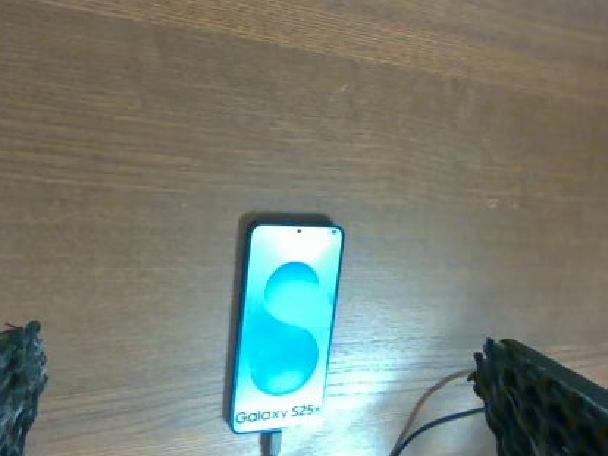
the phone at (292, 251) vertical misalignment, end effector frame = 11.6 cm down
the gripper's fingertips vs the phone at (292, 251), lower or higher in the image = lower
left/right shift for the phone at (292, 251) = 1.7 cm to the right
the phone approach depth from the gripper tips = 21.8 cm
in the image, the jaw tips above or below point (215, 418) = above
